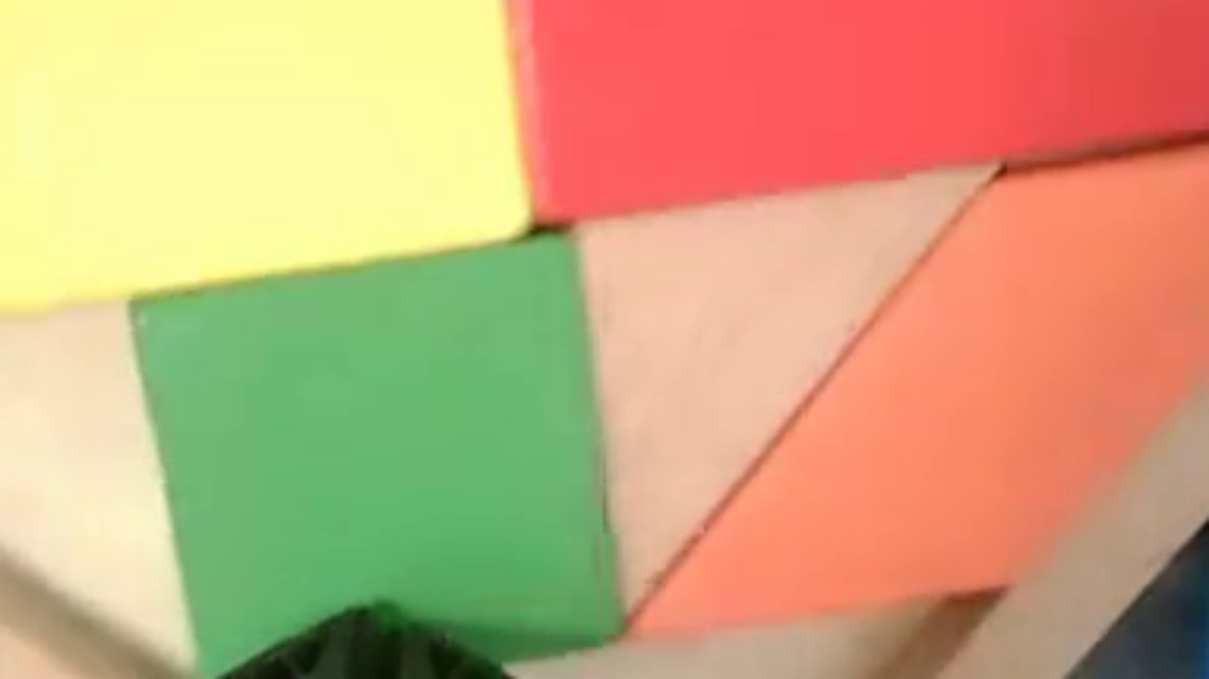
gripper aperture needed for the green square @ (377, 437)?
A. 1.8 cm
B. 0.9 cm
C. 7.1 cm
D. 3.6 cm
D.
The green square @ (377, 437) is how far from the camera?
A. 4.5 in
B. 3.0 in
A.
